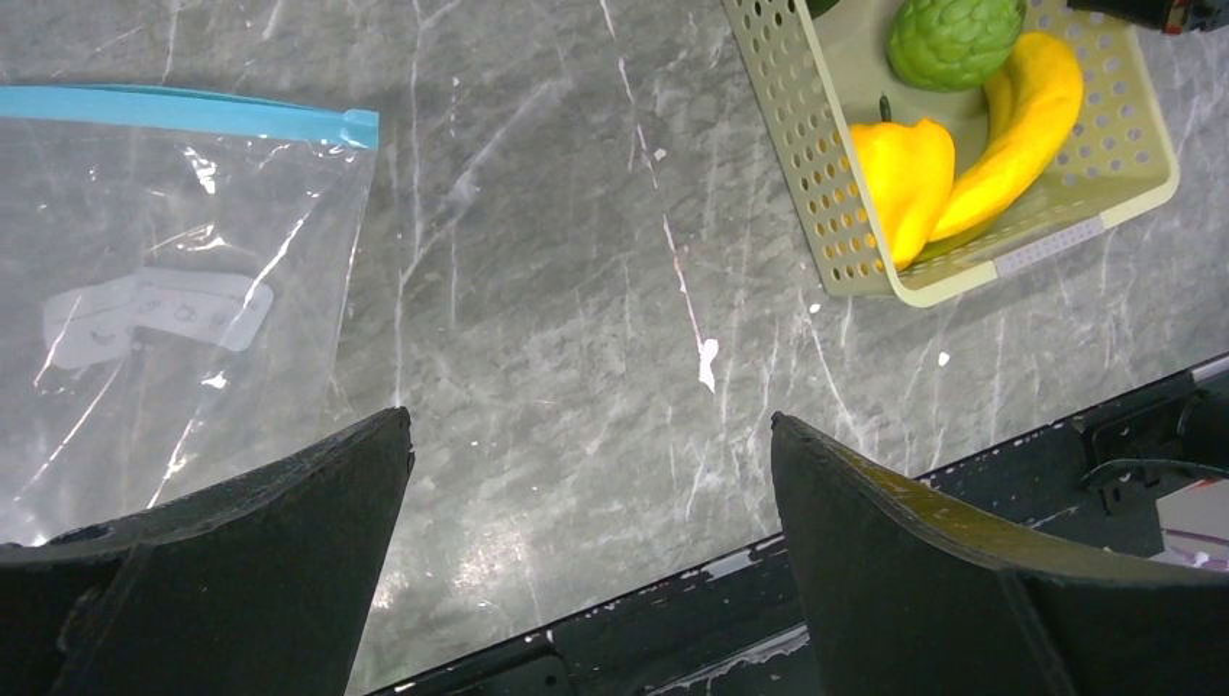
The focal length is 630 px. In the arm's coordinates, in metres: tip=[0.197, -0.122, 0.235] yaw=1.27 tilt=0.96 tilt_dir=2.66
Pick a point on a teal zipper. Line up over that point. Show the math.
Teal zipper: at (116, 105)
Going straight down, the gripper lands at: (505, 397)
Gap right in the image ≈ -0.174 m
Gap up in the image ≈ 0.125 m
Image right, in the arm's axes = (cos(yaw), sin(yaw)) = (cos(1.27), sin(1.27)) = (0.296, 0.955)
Image up, in the arm's axes = (-sin(yaw), cos(yaw)) = (-0.955, 0.296)
Move = gap right × image right + gap up × image up = -0.174 × (0.296, 0.955) + 0.125 × (-0.955, 0.296) = (-0.171, -0.129) m
Goal = tip + move = (0.197, -0.122) + (-0.171, -0.129) = (0.026, -0.251) m
Distance to move = √((-0.171)² + (-0.129)²) = 0.214 m
Lined up to begin with (within 0.02 m)? 0.214 ≥ 0.02, so no
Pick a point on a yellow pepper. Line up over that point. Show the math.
Yellow pepper: at (906, 152)
Going straight down, the gripper lands at: (505, 397)
Gap right in the image ≈ 0.211 m
Gap up in the image ≈ 0.139 m
Image right, in the arm's axes = (cos(yaw), sin(yaw)) = (cos(1.27), sin(1.27)) = (0.296, 0.955)
Image up, in the arm's axes = (-sin(yaw), cos(yaw)) = (-0.955, 0.296)
Move = gap right × image right + gap up × image up = 0.211 × (0.296, 0.955) + 0.139 × (-0.955, 0.296) = (-0.070, 0.243) m
Goal = tip + move = (0.197, -0.122) + (-0.070, 0.243) = (0.127, 0.121) m
Distance to move = √((-0.070)² + 0.243²) = 0.253 m
Lined up to begin with (within 0.02 m)? 0.253 ≥ 0.02, so no
